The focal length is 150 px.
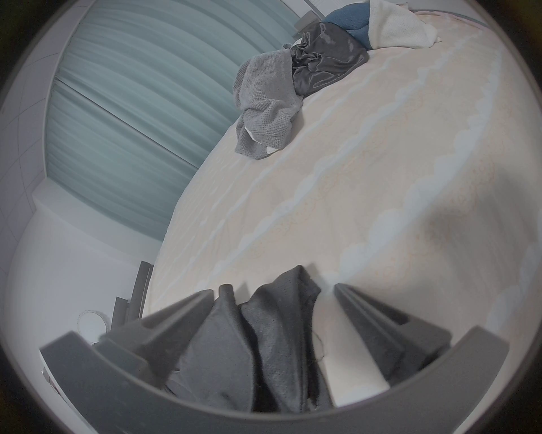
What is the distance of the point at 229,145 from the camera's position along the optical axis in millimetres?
515

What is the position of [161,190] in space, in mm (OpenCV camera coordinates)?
(-1255, -306, 1439)

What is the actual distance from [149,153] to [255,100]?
155.0 cm

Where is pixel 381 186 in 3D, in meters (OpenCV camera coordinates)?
(0.073, -0.020, 0.081)

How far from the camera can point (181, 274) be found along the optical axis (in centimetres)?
28.7

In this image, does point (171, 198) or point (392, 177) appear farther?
point (171, 198)

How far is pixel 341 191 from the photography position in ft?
0.338

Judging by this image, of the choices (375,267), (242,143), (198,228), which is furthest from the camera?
(198,228)

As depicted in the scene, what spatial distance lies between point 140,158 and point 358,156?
1777 millimetres

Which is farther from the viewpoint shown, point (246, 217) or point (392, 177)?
point (246, 217)

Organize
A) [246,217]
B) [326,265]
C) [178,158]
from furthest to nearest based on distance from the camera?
1. [178,158]
2. [246,217]
3. [326,265]

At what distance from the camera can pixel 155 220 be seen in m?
1.747

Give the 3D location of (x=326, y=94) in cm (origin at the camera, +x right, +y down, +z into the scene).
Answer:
(9.0, -19.7, 18.5)

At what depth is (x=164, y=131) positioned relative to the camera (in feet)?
3.338

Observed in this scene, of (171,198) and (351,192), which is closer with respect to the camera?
(351,192)

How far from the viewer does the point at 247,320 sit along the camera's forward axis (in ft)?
0.328

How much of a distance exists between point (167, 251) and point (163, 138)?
1.132 m

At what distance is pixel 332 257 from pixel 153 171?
5.870 ft

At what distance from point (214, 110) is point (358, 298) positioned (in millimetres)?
1448

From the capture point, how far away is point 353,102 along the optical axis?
13.2 cm

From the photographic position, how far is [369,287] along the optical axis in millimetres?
65

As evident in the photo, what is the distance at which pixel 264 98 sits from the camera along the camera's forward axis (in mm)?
180

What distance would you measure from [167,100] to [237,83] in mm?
1226
